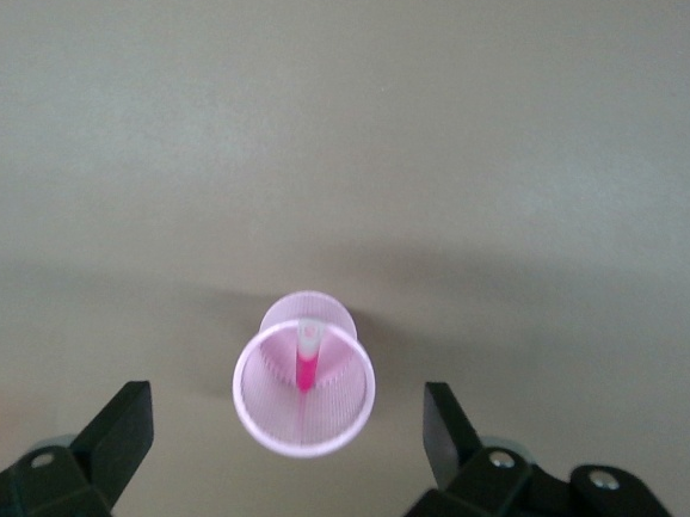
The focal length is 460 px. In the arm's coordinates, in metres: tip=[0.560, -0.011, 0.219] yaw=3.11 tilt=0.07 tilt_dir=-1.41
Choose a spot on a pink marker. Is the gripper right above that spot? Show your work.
Pink marker: pixel (309, 328)
Where the gripper would land: (303, 333)
Offset right in the image: about 0.004 m
Offset up in the image: about 0.003 m
Image right, in the arm's axes = (cos(yaw), sin(yaw)) = (cos(3.11), sin(3.11)) = (-1.000, 0.032)
Image up, in the arm's axes = (-sin(yaw), cos(yaw)) = (-0.032, -1.000)
Move = offset right * image right + offset up * image up = 0.004 * (-1.000, 0.032) + 0.003 * (-0.032, -1.000) = (-0.004, -0.003) m
New position = tip + move = (0.560, -0.011) + (-0.004, -0.003) = (0.556, -0.014) m
Length of the move = sqrt((-0.004)^2 + (-0.003)^2) = 0.005 m
Lined up (within 0.02 m)? 0.005 < 0.02, so yes
